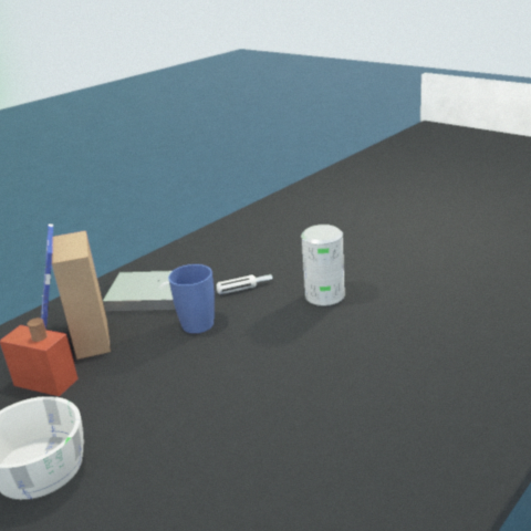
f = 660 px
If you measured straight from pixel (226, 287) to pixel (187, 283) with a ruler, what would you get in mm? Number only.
91

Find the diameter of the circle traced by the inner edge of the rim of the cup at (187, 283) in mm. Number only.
64

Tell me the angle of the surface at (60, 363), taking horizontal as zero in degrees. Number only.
90

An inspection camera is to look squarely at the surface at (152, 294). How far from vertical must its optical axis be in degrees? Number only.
2

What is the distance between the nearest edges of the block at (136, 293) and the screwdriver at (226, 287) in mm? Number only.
41

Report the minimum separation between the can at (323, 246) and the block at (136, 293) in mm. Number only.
196

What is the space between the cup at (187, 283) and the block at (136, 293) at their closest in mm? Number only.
26

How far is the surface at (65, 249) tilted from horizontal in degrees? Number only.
0

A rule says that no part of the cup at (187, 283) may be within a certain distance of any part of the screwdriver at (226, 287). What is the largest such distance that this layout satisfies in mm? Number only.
60

